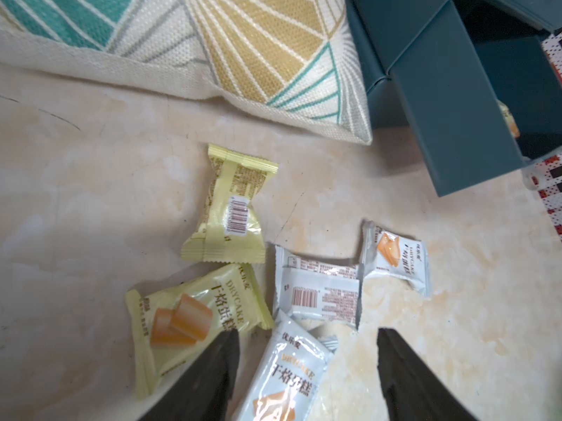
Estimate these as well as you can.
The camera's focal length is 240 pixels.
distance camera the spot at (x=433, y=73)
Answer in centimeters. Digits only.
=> 16.3
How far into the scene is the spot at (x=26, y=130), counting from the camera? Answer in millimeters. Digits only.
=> 167
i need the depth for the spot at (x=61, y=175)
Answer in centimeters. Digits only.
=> 16.5
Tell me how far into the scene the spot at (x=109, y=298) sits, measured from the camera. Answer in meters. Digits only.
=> 0.154
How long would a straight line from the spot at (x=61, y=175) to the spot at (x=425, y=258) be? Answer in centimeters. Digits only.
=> 30.7
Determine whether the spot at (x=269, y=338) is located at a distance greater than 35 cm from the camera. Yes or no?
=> No
